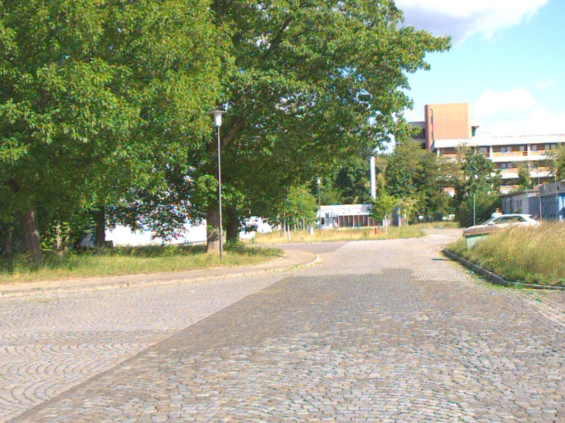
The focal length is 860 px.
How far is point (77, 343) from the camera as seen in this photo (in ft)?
38.5

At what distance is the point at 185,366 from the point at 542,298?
941 cm

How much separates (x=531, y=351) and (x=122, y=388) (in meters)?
4.60

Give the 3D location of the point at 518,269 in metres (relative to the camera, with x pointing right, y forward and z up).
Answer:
(5.69, 20.67, -1.34)

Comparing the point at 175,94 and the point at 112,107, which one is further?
the point at 175,94

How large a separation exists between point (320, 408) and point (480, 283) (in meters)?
14.7

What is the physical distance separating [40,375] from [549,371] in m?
5.23

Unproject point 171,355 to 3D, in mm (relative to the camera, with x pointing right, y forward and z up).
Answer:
(-1311, 10164, -1616)

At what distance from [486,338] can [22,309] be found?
34.7ft

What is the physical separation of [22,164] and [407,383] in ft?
53.3

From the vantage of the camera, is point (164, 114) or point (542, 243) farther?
point (164, 114)

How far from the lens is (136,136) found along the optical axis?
2467 cm

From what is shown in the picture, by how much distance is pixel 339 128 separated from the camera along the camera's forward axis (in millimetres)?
36428

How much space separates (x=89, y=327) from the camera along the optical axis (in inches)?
533

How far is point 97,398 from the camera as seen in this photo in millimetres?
7714

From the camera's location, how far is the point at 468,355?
9533 mm

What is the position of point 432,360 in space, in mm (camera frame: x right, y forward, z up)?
(1628, 9290, -1540)

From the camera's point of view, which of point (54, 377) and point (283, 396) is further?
point (54, 377)

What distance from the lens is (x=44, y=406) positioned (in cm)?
731

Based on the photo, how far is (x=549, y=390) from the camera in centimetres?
749

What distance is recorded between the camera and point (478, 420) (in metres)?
6.47

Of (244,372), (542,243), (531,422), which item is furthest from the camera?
(542,243)

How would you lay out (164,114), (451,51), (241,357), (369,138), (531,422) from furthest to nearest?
1. (369,138)
2. (451,51)
3. (164,114)
4. (241,357)
5. (531,422)
